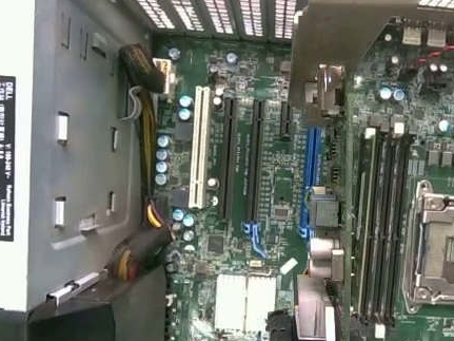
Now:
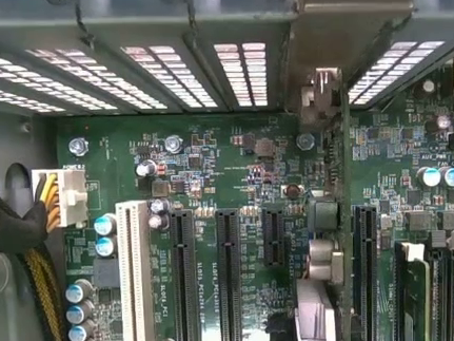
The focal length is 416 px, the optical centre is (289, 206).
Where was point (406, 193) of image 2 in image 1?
[370, 104]
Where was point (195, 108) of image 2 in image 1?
[248, 36]
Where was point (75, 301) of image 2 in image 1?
[162, 145]
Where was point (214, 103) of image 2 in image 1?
[261, 33]
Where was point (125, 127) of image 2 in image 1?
[203, 45]
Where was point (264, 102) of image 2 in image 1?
[290, 35]
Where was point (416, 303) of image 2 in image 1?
[368, 163]
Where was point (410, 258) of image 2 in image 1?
[366, 136]
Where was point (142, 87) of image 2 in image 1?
[229, 10]
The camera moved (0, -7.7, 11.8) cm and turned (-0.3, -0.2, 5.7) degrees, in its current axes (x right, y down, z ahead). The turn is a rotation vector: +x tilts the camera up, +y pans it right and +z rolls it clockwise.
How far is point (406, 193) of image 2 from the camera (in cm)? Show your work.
In image 1: (370, 104)
Lens distortion: small
Corrected for the turn = (370, 104) rotated by (0.3, 0.2, -5.7) degrees = (361, 94)
Disparity in y = 94 - 193 = -99 px
Pixels from centre = 94 - 206 = -112 px
Depth = (focal length · move down - pixels from centre · move ahead) / disparity = (416 · (-7.7) - (-112) · 11.8) / (-99) = (-3203.2 - (-1321.6)) / (-99) = -1881.6 / (-99) = 19.0 cm
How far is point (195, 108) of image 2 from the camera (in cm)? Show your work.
In image 1: (248, 36)
Lens distortion: small
Corrected for the turn = (248, 36) rotated by (0.3, 0.2, -5.7) degrees = (233, 38)
Disparity in y = 38 - 108 = -70 px
Pixels from centre = 38 - 206 = -168 px
Depth = (focal length · move down - pixels from centre · move ahead) / disparity = (416 · (-7.7) - (-168) · 11.8) / (-70) = (-3203.2 - (-1982.4)) / (-70) = -1220.8 / (-70) = 17.4 cm
